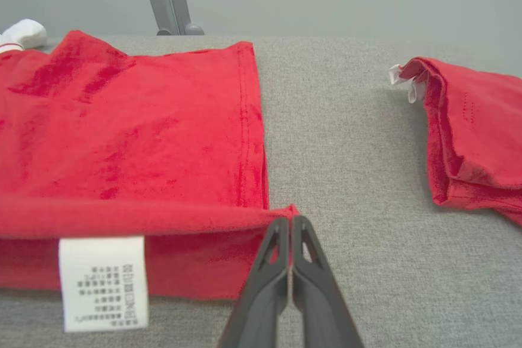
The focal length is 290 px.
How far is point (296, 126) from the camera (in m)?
0.242
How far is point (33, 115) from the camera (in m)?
0.228
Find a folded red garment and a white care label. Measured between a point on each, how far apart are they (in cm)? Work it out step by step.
Folded red garment: at (518, 149), depth ≈ 18.4 cm
White care label: at (104, 282), depth ≈ 9.3 cm
Difference in the image plane ≈ 21.9 cm
Depth difference = 18.4 − 9.3 = 9.1 cm
Straight-line distance = √(difference in the image plane² + depth difference²) = √(21.9² + 9.1²) = 23.7 cm
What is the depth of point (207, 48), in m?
0.301
